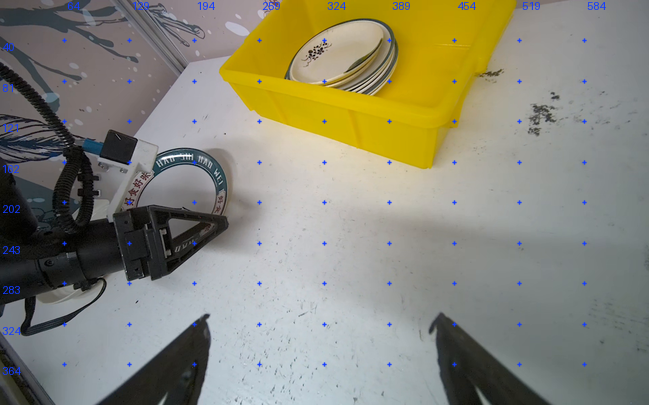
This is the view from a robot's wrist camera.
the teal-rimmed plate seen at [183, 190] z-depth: 42 cm
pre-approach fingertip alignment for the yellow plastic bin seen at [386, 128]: 7 cm right and 4 cm up
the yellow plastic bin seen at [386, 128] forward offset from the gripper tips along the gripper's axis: 20 cm
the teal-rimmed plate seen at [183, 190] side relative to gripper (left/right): left
